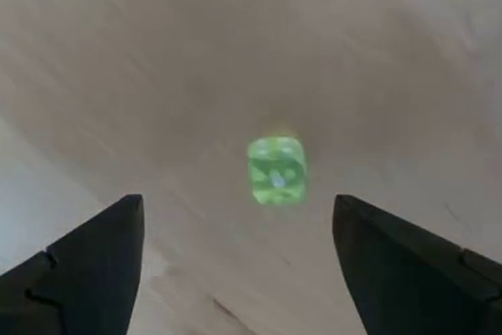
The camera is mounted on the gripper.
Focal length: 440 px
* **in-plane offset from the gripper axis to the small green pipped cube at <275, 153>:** right 0.008 meters, up 0.012 meters
